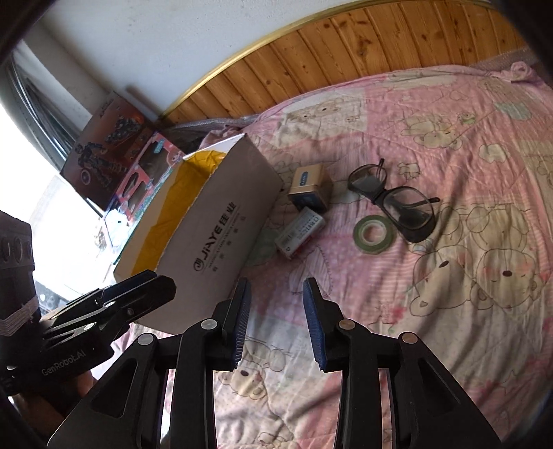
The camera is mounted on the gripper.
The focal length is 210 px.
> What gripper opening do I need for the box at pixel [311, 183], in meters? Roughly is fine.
Maybe 0.06 meters.
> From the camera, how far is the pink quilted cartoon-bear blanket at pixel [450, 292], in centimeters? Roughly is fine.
I'd say 15 centimeters.
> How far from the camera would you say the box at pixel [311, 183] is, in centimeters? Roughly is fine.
27 centimeters.
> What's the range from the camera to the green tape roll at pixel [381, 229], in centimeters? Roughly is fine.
Close to 23 centimeters.
